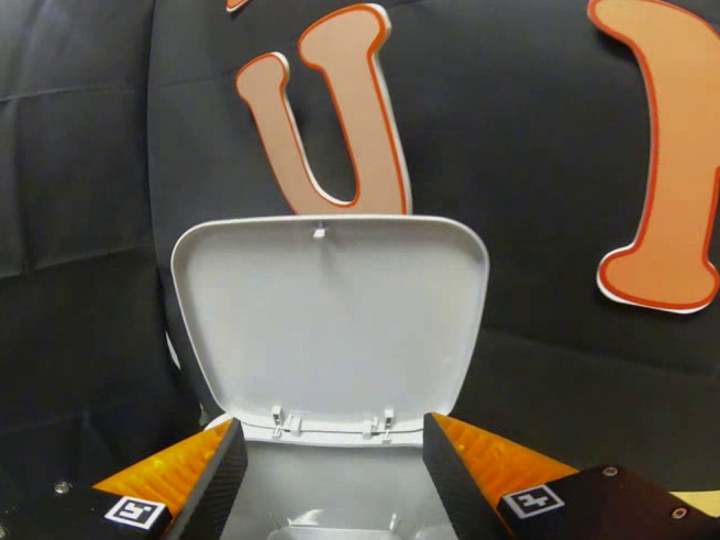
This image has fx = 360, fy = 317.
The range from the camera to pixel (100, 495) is 5.8 cm.
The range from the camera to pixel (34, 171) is 40.2 cm.
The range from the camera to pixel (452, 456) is 10.6 cm.
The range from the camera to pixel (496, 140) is 27.5 cm.
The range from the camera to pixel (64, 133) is 43.3 cm.
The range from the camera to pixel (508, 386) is 36.3 cm.
